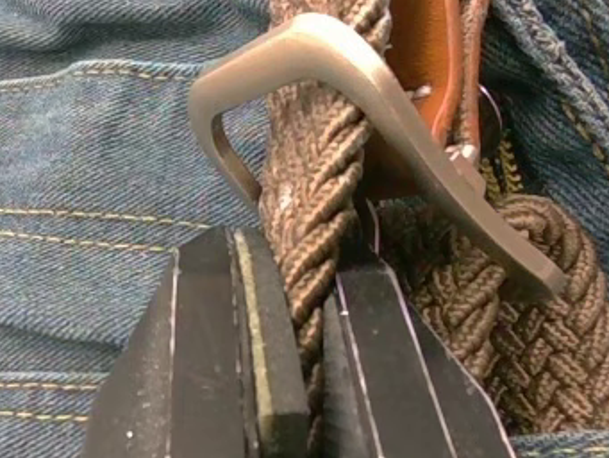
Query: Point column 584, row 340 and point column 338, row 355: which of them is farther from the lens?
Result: point column 584, row 340
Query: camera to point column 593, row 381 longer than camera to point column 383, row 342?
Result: Yes
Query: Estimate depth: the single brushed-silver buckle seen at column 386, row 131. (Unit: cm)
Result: 7.6
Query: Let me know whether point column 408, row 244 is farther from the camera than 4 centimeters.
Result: Yes
